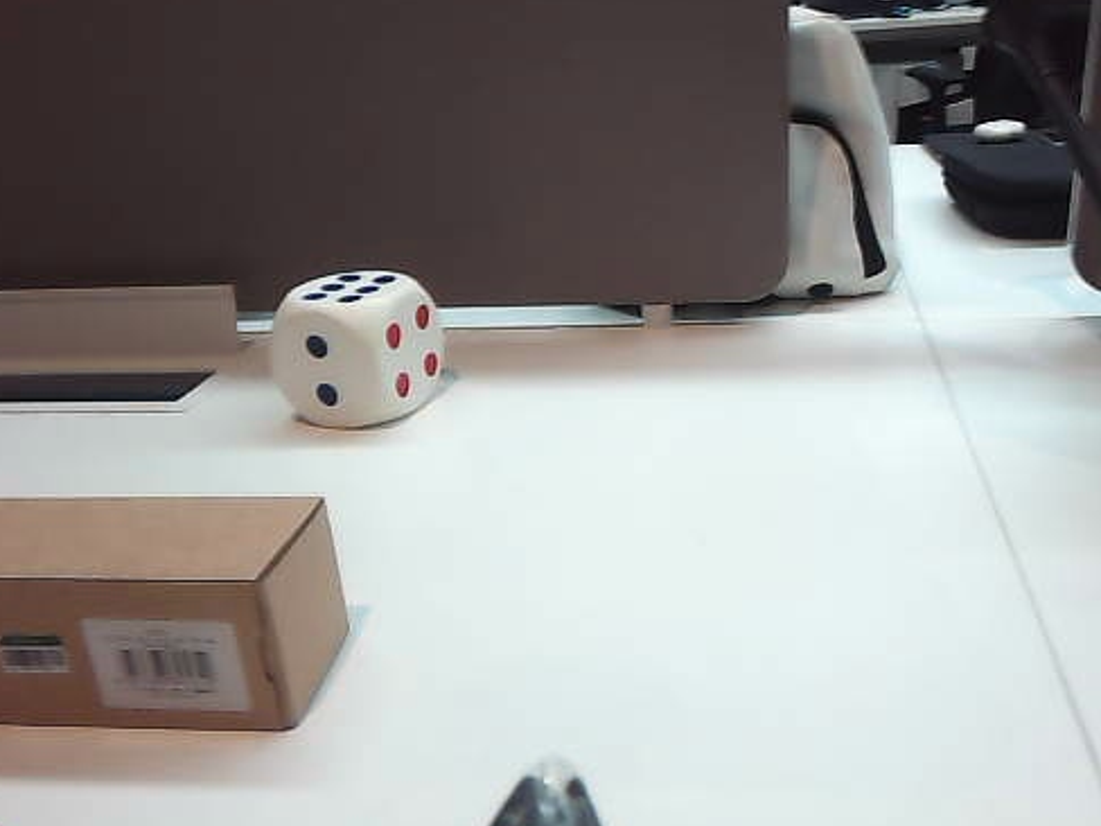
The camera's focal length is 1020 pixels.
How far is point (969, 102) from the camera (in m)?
3.376
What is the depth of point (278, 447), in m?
0.629
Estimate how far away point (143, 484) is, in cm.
59.4
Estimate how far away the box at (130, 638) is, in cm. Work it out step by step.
Actual size ≈ 9.1 cm
Edge pixels: (130, 497), (130, 727)
Size in pixels = 727 − 497 = 230 px
Depth = focal length × actual size / size in pixels = 1020 × 9.1 / 230 = 40.4 cm
